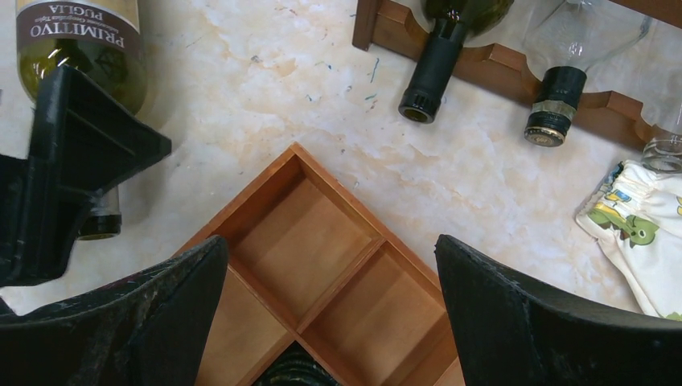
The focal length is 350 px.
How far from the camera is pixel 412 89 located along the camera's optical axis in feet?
0.84

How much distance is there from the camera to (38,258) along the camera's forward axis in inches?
5.32

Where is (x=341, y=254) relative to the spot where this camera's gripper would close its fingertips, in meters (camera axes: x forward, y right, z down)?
(0.118, 0.004, 0.025)

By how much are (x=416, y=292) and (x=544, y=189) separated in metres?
0.14

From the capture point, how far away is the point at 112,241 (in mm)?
263

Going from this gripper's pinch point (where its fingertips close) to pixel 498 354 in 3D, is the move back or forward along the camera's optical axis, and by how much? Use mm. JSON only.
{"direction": "back", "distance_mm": 56}

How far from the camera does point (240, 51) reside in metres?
0.30

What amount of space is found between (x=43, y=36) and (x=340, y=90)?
200 millimetres

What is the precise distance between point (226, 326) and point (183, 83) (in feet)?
0.65

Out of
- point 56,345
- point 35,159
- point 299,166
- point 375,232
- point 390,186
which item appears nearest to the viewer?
point 56,345

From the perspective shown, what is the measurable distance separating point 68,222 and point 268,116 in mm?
166

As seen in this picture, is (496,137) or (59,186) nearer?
(59,186)

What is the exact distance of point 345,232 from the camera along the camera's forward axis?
270 millimetres

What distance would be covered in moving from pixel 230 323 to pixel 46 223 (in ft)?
0.48

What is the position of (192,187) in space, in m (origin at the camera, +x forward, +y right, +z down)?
(0.274, -0.118, -0.006)

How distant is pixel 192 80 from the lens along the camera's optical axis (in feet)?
0.95

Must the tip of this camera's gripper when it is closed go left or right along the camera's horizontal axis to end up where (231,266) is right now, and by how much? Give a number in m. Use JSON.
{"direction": "left", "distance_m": 0.065}

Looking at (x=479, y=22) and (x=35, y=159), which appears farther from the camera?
(x=479, y=22)

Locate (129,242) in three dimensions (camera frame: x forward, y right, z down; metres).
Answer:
(0.264, -0.162, 0.036)

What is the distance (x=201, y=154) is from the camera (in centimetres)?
28.0

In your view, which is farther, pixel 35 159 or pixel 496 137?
pixel 496 137

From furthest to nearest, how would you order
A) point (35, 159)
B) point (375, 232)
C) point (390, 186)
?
point (390, 186)
point (375, 232)
point (35, 159)

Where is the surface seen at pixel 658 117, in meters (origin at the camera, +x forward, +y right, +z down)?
(0.272, 0.250, -0.062)

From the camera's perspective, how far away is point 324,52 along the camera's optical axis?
0.990 feet

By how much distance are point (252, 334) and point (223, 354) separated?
0.079ft

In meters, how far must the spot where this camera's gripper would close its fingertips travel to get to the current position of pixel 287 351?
0.11

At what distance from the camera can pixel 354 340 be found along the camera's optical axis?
0.837ft
